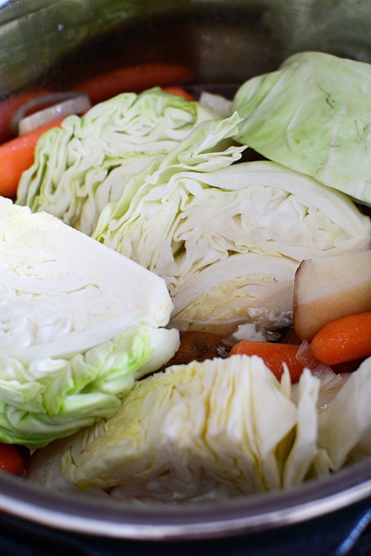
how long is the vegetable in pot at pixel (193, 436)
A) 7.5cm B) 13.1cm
B) 13.1cm
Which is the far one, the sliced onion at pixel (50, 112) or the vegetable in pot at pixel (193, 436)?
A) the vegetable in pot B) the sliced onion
B) the sliced onion
